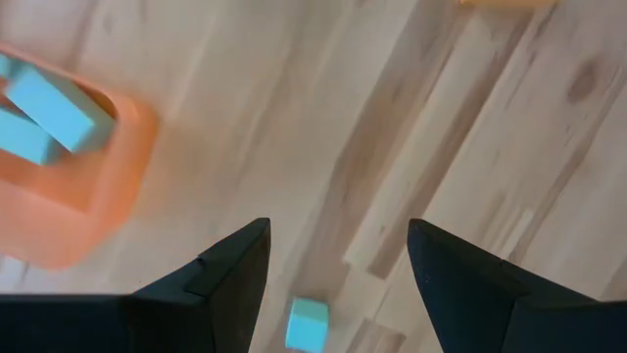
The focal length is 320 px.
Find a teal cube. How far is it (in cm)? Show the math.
Pixel: (306, 324)
Edge pixels: (288, 322), (329, 327)
Size in the image = sqrt((329 - 288)**2 + (327 - 322)**2) = 41 px
Physical size ~ 3.4 cm
Distance = focal length * physical size / size in the image = 320 * 3.4 / 41 = 26.5 cm
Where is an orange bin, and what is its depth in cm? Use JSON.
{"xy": [72, 185], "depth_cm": 26.7}
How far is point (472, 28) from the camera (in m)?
0.25
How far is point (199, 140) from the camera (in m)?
0.26
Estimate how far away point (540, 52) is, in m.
0.25
